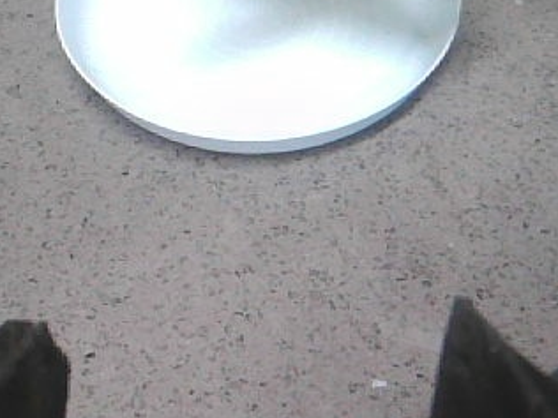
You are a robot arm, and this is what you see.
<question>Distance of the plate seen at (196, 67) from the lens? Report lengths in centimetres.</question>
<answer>About 38.5 cm from the camera.</answer>
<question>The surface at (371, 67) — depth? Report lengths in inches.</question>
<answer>It's roughly 15.0 in from the lens.</answer>
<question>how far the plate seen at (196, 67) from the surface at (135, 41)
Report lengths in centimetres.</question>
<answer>I get 3.4 cm.</answer>
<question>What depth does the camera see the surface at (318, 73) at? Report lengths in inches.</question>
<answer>It's 15.0 in away.</answer>
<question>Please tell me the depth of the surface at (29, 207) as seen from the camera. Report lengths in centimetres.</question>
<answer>I'd say 34.4 cm.</answer>
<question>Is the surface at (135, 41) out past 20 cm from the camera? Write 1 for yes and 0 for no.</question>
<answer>1</answer>
